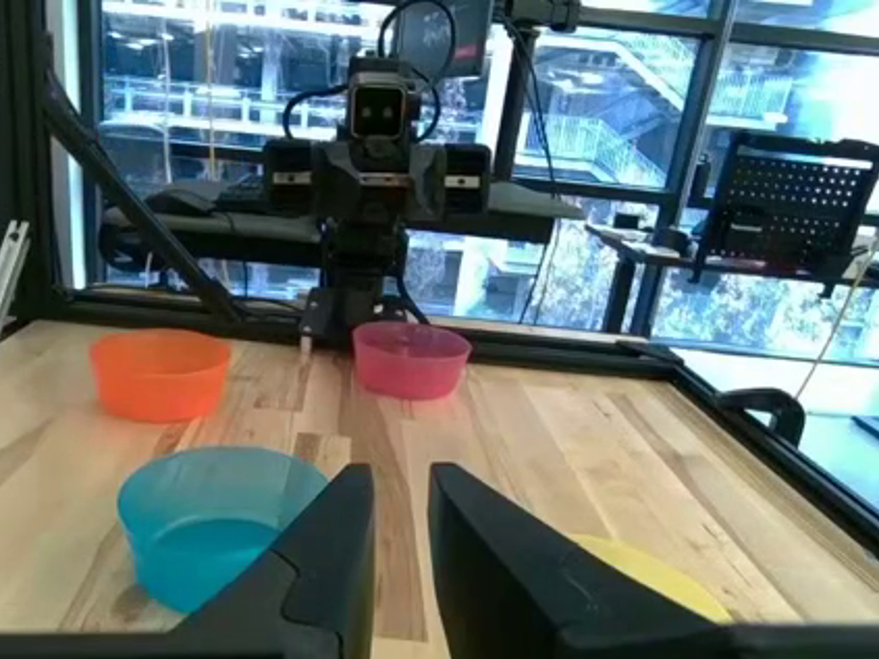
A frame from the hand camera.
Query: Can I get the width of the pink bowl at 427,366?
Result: ~107 millimeters
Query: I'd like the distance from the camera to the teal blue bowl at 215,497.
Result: ~411 millimeters
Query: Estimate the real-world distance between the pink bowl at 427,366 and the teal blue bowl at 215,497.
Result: ~290 millimeters
